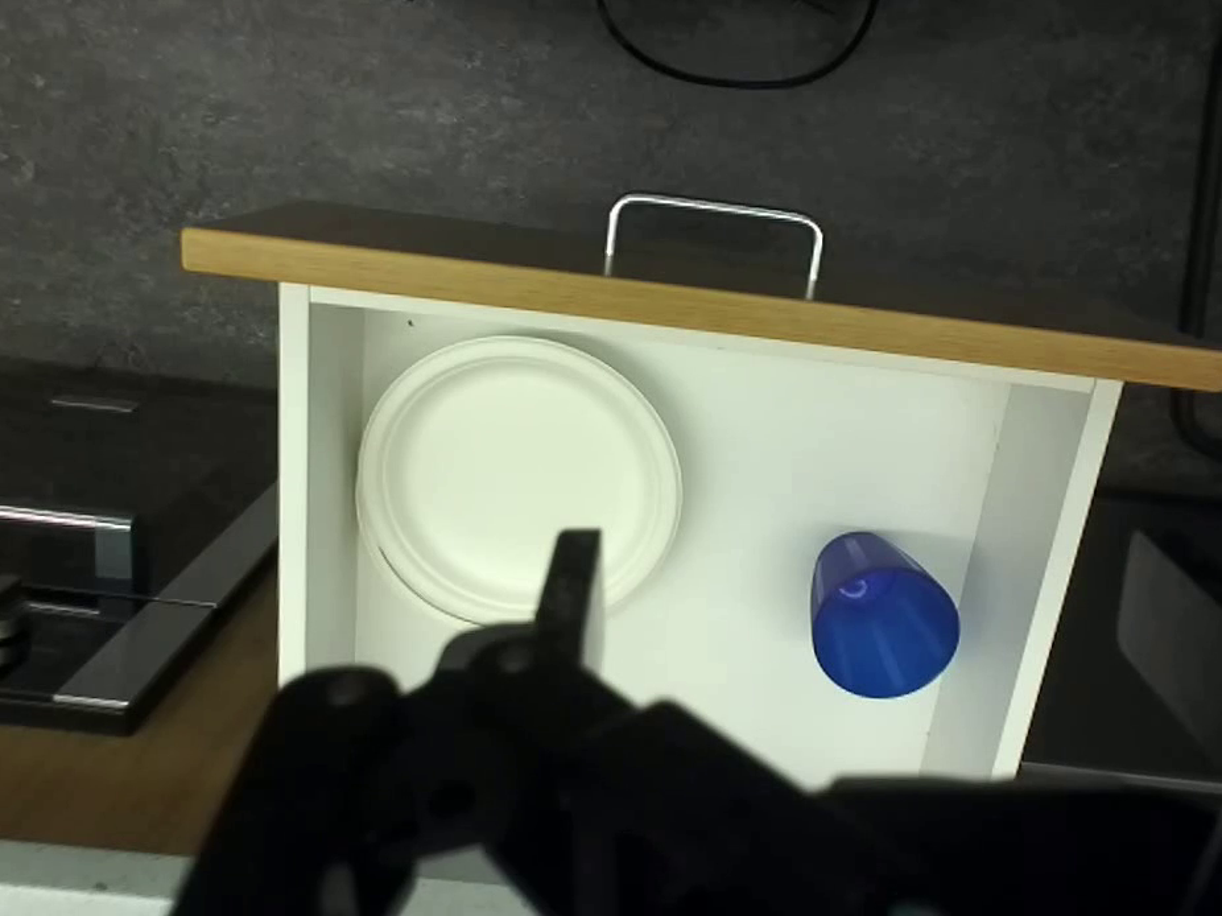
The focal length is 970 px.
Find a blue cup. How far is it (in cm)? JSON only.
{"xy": [886, 627], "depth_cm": 50.5}
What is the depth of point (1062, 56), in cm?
115.0
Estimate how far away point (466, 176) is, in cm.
122.4
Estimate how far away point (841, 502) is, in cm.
56.7
